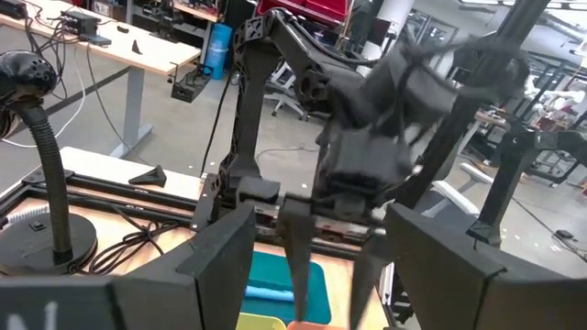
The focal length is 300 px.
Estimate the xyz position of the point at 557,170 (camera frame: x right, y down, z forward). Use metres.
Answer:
(4.665, 0.057, 5.245)

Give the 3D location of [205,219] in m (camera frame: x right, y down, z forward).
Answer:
(-0.190, 0.109, 0.626)

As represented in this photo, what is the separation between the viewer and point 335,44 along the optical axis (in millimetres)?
4183

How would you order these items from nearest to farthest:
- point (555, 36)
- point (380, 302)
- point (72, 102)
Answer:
point (380, 302), point (72, 102), point (555, 36)

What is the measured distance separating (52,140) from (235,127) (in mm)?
270

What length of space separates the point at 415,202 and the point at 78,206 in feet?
2.202

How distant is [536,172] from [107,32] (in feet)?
21.268

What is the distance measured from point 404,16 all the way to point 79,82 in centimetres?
409.2

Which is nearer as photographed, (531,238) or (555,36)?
(531,238)

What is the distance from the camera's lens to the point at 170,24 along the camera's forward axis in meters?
2.102

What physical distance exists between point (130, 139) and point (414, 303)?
241.3cm

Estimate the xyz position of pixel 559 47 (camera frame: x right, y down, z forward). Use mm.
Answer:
(3731, -1711, 4173)

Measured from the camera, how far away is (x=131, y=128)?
6.923 ft

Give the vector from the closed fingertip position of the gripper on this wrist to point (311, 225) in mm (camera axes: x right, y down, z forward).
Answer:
(2, 26, 122)

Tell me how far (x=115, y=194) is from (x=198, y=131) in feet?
7.461

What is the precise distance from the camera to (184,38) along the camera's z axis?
137.38 inches

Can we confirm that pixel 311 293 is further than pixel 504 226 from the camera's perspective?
No

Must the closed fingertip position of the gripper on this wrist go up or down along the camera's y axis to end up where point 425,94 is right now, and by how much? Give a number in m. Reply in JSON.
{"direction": "up", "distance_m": 0.077}

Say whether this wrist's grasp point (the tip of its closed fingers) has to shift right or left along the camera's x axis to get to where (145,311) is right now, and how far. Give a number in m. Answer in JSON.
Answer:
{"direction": "left", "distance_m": 0.031}

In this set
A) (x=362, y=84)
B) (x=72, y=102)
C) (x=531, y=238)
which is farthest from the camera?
(x=531, y=238)

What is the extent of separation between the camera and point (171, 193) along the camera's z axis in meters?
0.686

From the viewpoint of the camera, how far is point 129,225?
0.572m

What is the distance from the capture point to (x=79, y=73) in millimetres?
2609

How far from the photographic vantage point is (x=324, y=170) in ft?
0.825

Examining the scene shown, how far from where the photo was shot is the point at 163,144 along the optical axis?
7.914 ft

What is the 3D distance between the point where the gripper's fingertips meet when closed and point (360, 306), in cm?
14.5

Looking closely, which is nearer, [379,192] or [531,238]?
[379,192]
